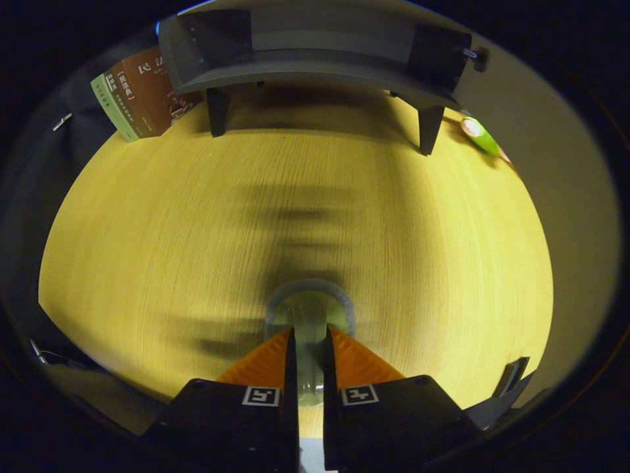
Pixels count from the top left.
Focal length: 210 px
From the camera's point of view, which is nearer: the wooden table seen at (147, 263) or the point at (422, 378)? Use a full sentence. Weighing the wooden table seen at (147, 263) against the point at (422, 378) for camera distance, the nearer is the point at (422, 378).
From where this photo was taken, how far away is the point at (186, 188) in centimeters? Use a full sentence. In this image, the depth of the point at (186, 188) is roughly 20.1 centimetres.
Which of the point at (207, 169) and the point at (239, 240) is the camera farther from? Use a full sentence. Comparing how far the point at (207, 169) and the point at (239, 240) are from the camera, the farther is the point at (207, 169).
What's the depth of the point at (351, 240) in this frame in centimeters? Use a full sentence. The point at (351, 240) appears at a camera distance of 18.8 centimetres.
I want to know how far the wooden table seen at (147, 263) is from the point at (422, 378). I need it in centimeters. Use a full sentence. In the real scene, the wooden table seen at (147, 263) and the point at (422, 378) are separated by 24.4 centimetres, point to point.
